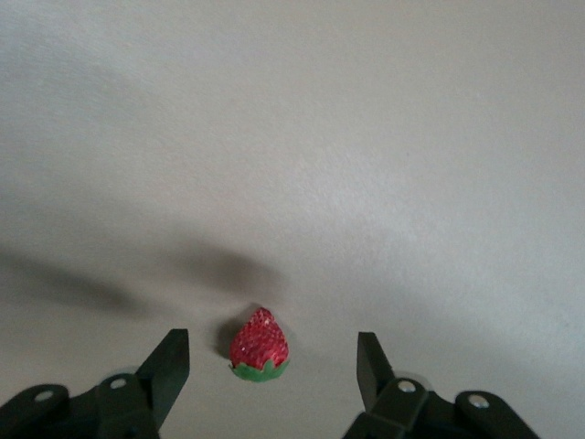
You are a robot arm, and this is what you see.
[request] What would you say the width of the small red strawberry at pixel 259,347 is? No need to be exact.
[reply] approx. 3 cm
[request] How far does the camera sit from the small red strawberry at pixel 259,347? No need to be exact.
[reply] approx. 18 cm
